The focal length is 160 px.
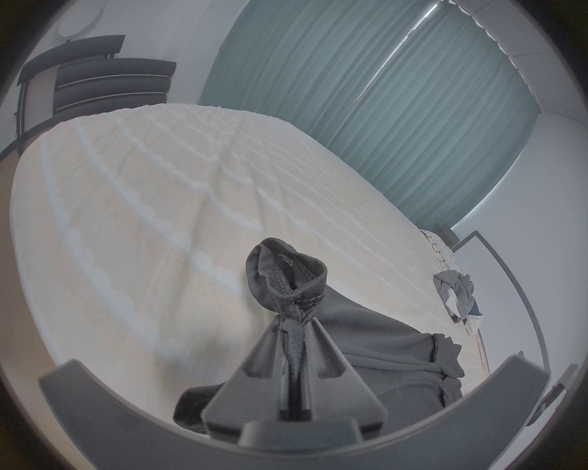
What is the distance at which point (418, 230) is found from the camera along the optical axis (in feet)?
3.872

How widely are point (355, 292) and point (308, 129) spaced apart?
63.34 inches

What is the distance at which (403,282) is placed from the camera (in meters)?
0.340

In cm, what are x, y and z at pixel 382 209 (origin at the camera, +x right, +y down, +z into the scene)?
(46.1, -13.2, 75.0)

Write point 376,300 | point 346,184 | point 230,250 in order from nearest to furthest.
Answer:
point 230,250 < point 376,300 < point 346,184

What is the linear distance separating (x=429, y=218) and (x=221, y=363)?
209.1 centimetres

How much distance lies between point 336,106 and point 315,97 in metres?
0.210

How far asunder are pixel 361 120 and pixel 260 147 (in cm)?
133.9

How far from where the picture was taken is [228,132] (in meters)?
0.352

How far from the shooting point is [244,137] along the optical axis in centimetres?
38.3

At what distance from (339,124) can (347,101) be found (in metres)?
0.235

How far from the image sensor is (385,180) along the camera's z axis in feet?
4.611

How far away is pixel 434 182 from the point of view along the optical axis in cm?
122.5

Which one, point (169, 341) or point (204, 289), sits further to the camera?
point (204, 289)

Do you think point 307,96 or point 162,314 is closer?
point 162,314

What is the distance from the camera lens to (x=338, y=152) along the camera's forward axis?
141.3 centimetres

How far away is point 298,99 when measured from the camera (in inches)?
48.90

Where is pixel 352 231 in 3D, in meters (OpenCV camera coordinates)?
(0.136, -0.008, 0.355)

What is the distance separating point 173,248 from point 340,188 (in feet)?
1.729

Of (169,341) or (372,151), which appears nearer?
(169,341)

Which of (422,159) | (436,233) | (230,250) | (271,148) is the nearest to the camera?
(230,250)

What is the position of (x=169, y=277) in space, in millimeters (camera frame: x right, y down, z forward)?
(-100, 34, 106)

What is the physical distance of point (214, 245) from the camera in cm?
14.9
